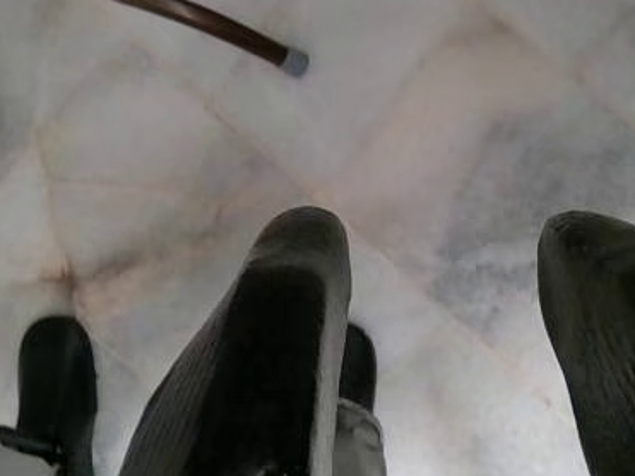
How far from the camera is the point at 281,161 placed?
67.1cm

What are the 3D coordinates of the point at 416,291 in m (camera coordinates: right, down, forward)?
(0.094, 0.050, 0.654)

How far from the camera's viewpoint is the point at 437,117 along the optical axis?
66.2cm

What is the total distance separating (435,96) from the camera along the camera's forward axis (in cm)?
66.3

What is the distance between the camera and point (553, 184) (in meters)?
0.650

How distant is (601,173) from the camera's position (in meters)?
0.648

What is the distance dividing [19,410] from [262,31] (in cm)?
41.8

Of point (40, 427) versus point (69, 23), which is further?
point (69, 23)

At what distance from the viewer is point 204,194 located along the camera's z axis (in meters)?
0.676

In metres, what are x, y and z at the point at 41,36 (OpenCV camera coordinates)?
(-0.280, -0.205, 0.696)

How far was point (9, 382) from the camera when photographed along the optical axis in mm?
682

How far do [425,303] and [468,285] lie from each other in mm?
44

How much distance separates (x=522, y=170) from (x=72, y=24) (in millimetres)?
472

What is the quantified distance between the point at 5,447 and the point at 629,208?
0.564 meters

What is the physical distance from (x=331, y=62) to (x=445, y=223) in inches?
7.62

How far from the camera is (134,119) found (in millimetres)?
685

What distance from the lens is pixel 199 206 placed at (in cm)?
67.6

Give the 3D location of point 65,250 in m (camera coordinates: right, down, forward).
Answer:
(-0.245, 0.012, 0.684)

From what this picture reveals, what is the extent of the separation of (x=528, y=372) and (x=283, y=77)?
0.364 metres
